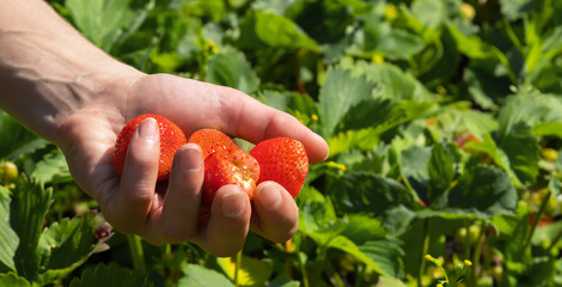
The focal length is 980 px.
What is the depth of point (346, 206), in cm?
52.1
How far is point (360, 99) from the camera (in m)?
0.555
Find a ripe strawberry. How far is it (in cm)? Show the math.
Location: (166, 144)
Endpoints: (115, 147), (184, 140)
Apparent size = √((184 - 115)² + (147 - 140)²) = 69 px
Real size ≈ 3.2 cm
Depth = focal length × real size / apparent size = 980 × 3.2 / 69 = 45.4 cm
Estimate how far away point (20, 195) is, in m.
0.478
